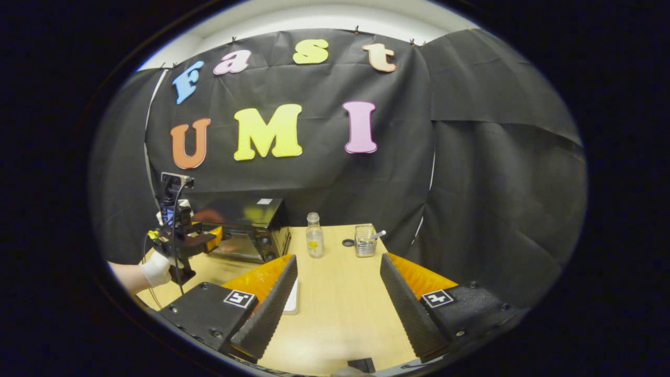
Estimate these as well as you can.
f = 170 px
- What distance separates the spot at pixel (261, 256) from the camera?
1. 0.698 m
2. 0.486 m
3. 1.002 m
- 2
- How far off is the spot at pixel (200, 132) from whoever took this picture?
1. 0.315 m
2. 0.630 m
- 2
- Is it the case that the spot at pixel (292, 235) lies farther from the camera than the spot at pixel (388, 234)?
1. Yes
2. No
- 2
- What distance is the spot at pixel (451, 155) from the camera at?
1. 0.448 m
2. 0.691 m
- 2
